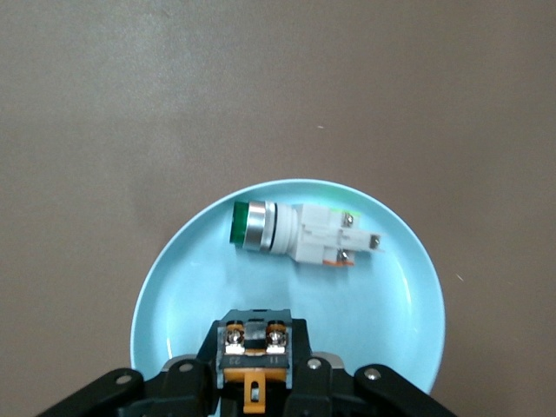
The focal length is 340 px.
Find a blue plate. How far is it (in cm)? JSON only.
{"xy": [173, 286], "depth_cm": 19.5}
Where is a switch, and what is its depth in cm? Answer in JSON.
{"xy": [253, 353], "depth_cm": 13.2}
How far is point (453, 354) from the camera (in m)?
0.231
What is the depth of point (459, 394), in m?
0.234
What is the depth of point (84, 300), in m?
0.191
